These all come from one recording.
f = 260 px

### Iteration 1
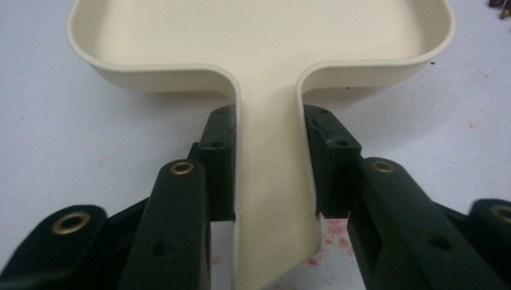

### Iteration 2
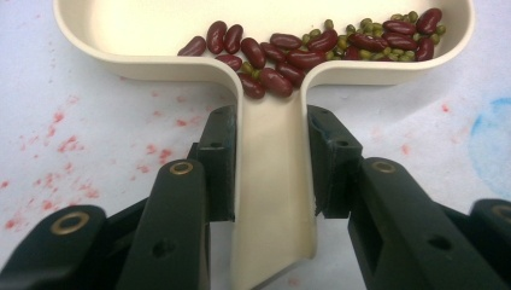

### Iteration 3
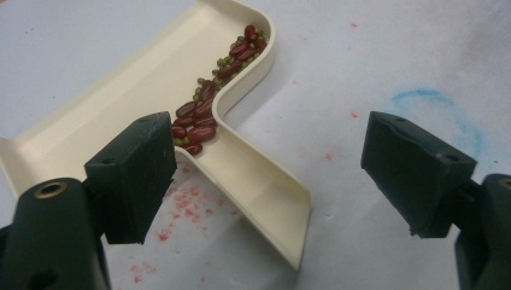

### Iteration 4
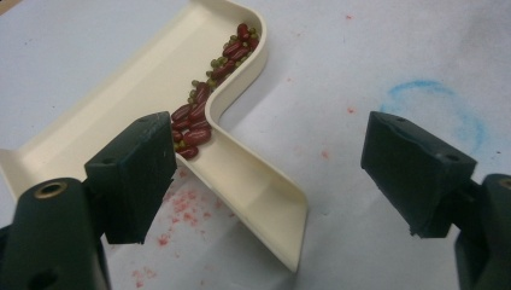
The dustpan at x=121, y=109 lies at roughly 7.1 inches from the camera.
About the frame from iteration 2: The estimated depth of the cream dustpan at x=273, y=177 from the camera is 4.0 inches.
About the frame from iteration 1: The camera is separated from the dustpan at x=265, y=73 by 4.7 inches.
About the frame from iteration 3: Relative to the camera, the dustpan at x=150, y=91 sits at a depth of 7.1 inches.
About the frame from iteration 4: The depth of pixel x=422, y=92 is 5.4 inches.
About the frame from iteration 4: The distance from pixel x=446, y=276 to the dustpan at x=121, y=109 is 7.9 inches.
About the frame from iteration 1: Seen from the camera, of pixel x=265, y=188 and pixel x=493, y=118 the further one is pixel x=493, y=118.
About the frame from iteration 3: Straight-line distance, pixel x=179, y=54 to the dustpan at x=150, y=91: 1.4 inches.
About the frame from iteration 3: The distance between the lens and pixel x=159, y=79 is 7.3 inches.
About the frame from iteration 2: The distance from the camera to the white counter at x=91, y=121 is 4.7 inches.
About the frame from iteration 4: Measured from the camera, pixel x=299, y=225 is 4.8 inches away.
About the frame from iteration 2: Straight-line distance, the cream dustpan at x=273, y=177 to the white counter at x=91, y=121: 3.5 inches.
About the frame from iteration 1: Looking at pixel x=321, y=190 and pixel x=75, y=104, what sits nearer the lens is pixel x=321, y=190.
